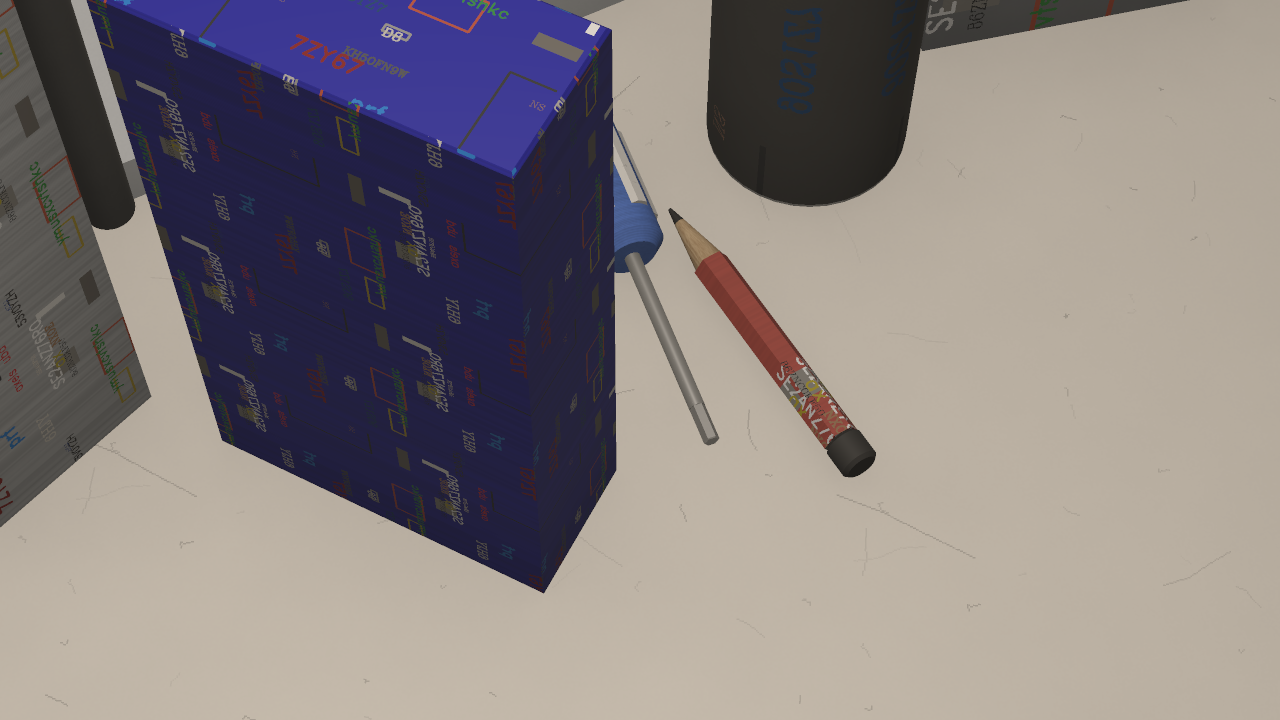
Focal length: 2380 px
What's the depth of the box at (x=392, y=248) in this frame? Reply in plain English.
The box at (x=392, y=248) lies at roughly 0.463 m from the camera.
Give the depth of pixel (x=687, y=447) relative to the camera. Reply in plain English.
In camera coordinates, pixel (x=687, y=447) has a depth of 0.589 m.
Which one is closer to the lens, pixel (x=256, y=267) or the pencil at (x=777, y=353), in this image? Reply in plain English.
Measured from the camera, the closer of pixel (x=256, y=267) and the pencil at (x=777, y=353) is pixel (x=256, y=267).
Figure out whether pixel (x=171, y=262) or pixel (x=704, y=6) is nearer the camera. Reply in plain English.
Depth-wise, of pixel (x=704, y=6) and pixel (x=171, y=262), the nearer is pixel (x=171, y=262).
